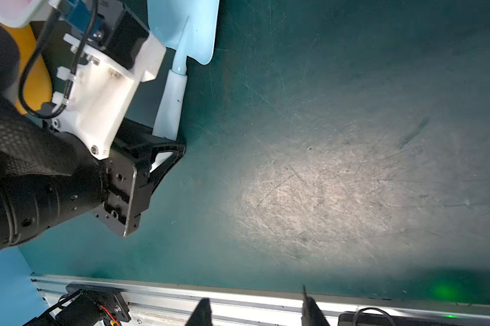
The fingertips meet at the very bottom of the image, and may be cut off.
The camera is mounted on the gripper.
How far ahead along the tool axis is the blue shovel at pixel (182,6) from the TCP? No need to be exact. -> About 19 centimetres, forward only.
What direction, left or right, puts the gripper in line with the blue shovel at pixel (182,6)? -> Left, as far as I can tell.
